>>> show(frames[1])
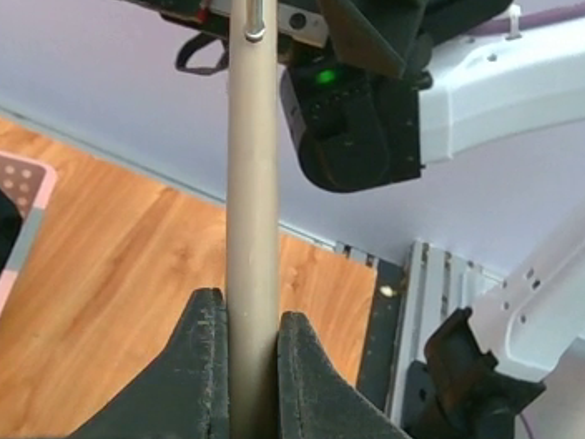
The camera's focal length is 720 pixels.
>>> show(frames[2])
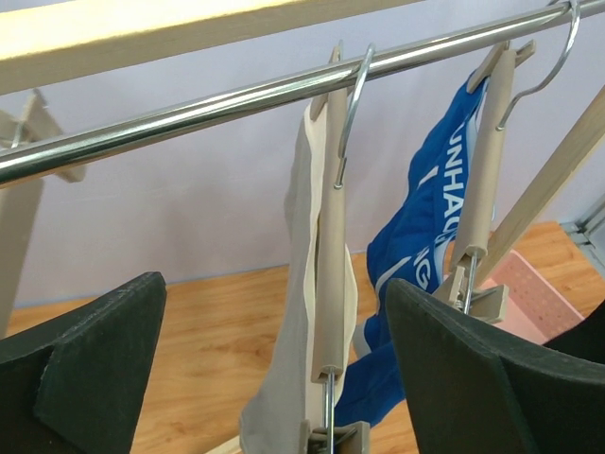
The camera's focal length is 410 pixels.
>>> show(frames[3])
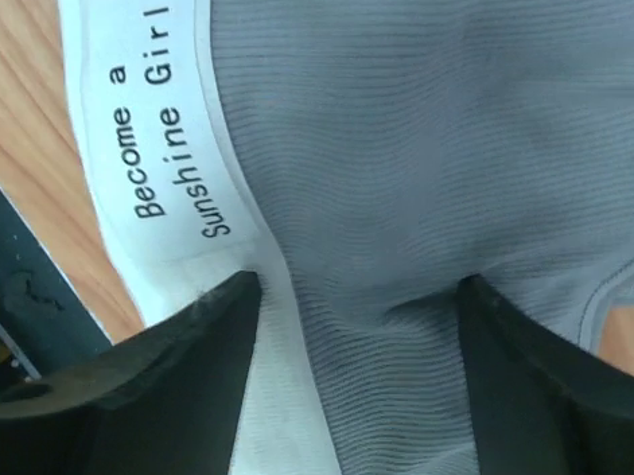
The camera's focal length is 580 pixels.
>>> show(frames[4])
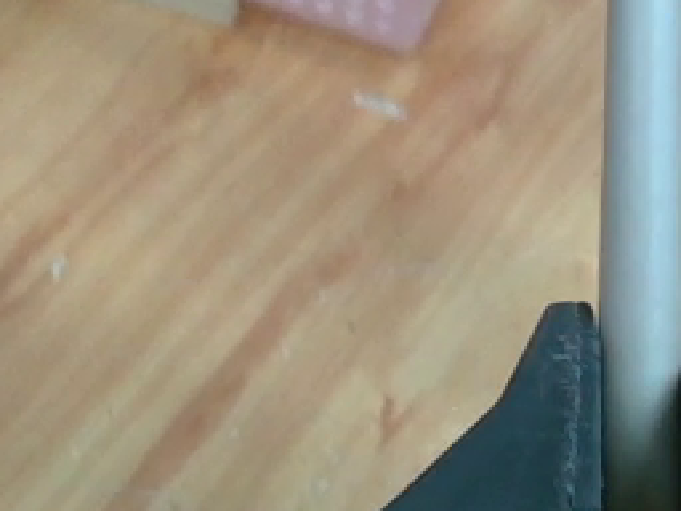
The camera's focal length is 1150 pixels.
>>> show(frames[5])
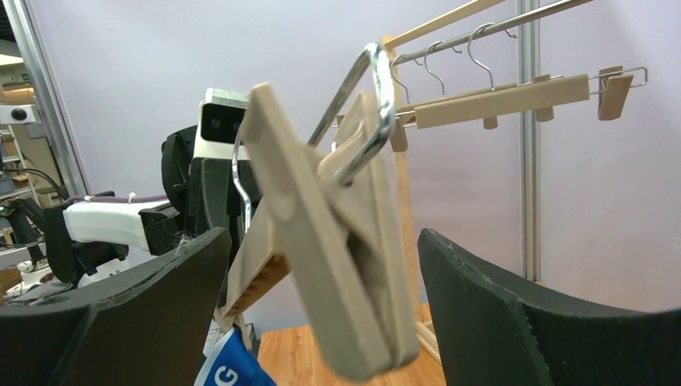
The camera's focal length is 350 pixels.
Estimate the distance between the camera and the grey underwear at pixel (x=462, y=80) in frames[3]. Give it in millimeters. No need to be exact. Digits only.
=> 122
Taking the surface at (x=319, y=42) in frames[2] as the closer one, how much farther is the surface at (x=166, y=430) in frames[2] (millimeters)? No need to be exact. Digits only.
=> 119
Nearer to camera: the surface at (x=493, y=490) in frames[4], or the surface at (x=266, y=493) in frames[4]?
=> surface at (x=493, y=490) in frames[4]
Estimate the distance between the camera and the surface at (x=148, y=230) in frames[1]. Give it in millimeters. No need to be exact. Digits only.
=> 750
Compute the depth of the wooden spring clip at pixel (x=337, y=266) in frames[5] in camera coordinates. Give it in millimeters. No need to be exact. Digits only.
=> 65
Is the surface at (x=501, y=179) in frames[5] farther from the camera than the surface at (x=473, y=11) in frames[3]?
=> Yes
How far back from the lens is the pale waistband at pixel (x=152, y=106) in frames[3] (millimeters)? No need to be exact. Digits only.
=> 127
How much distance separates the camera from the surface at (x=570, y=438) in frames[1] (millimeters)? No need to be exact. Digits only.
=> 712
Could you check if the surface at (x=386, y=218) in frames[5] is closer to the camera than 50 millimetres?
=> No
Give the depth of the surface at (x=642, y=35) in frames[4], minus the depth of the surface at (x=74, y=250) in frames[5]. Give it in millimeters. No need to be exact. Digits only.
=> -365
